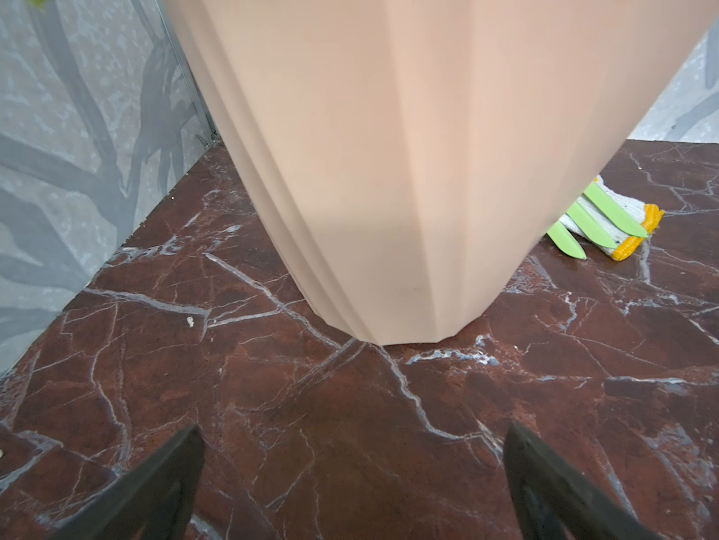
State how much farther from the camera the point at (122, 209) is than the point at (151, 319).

111 mm.

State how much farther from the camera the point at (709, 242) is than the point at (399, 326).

82 mm.

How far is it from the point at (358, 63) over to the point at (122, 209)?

It's about 359 mm.

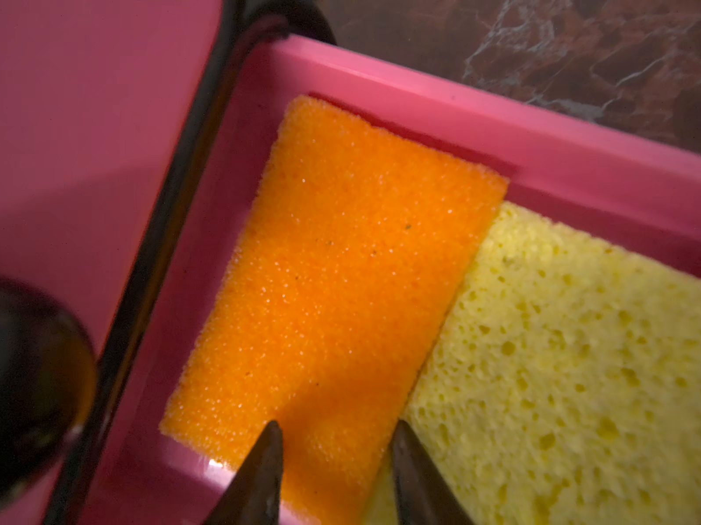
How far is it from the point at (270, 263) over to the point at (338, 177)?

It's about 34 mm.

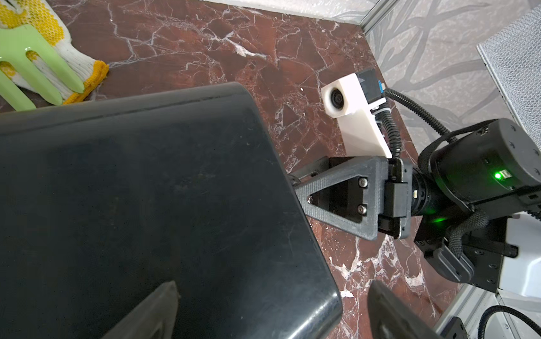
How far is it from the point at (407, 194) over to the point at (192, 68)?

It's about 346 mm.

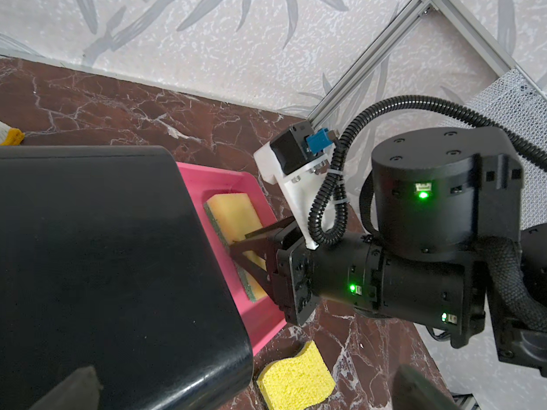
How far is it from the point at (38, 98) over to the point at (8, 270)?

It's about 360 mm.

